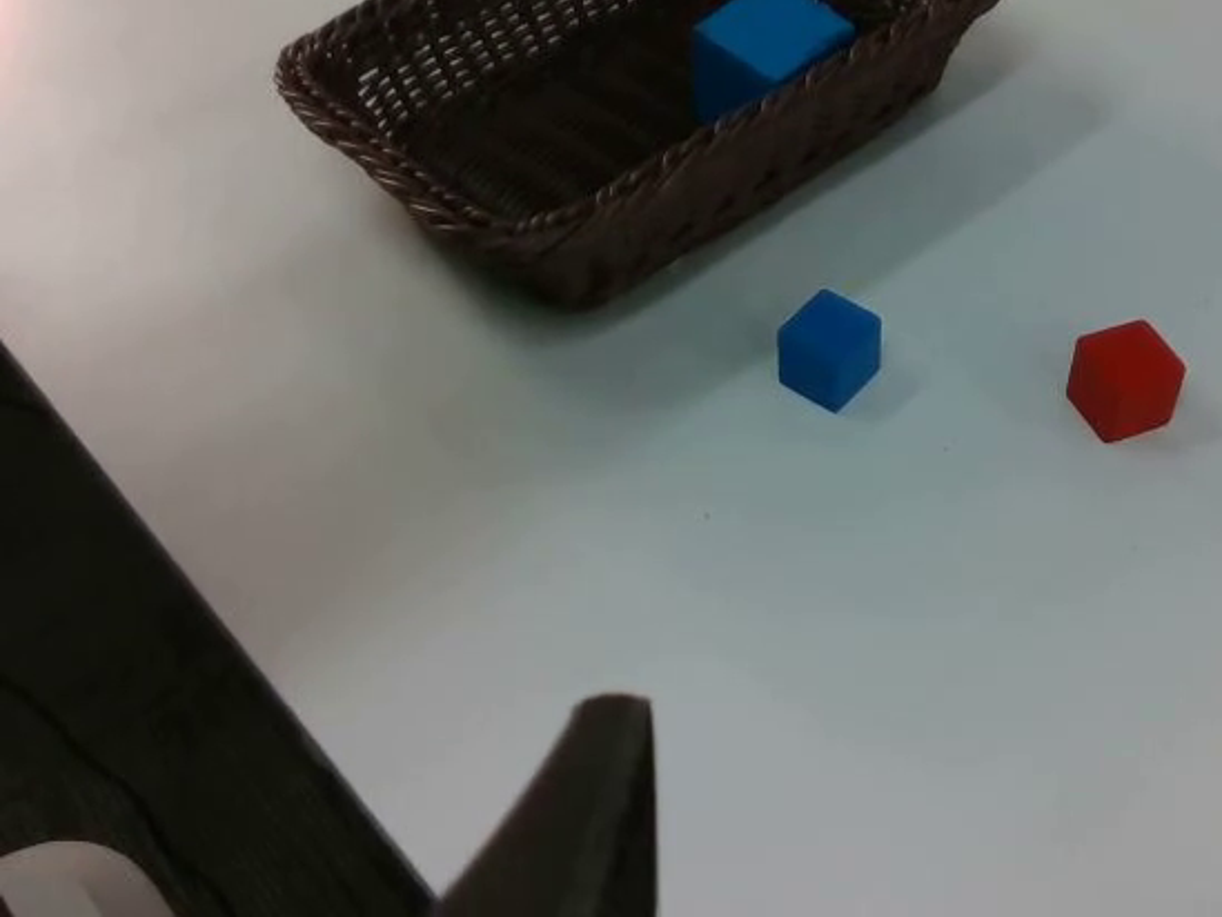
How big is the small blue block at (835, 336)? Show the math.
Physical span ≈ 3.9 cm
Edge pixels: (804, 394), (853, 304)
Span in the image = √((853 - 804)² + (394 - 304)²) = 102 px
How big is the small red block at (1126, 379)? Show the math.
Physical span ≈ 4.3 cm
Edge pixels: (1068, 399), (1182, 361)
Span in the image = √((1182 - 1068)² + (399 - 361)²) = 120 px
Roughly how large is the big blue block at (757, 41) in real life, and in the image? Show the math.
Physical span ≈ 6.3 cm
Edge pixels: (695, 82), (820, 2)
Span in the image = √((820 - 695)² + (82 - 2)²) = 148 px
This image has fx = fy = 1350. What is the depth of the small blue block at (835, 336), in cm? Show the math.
Depth = focal length × physical span / span in the image = 1350 × 3.9 / 102 = 51.6 cm
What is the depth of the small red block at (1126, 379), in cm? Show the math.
Depth = focal length × physical span / span in the image = 1350 × 4.3 / 120 = 48.4 cm
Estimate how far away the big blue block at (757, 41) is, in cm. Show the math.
Depth = focal length × physical span / span in the image = 1350 × 6.3 / 148 = 57.5 cm
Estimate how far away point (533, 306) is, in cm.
56.2
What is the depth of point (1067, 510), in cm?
48.0
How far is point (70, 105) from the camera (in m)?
0.671
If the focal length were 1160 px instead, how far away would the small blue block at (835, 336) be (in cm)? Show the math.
Depth = focal length × physical span / span in the image = 1160 × 3.9 / 102 = 44.4 cm
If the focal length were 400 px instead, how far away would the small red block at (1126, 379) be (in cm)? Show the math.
Depth = focal length × physical span / span in the image = 400 × 4.3 / 120 = 14.3 cm
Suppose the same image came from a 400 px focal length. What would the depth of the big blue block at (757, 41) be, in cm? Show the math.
Depth = focal length × physical span / span in the image = 400 × 6.3 / 148 = 17.0 cm
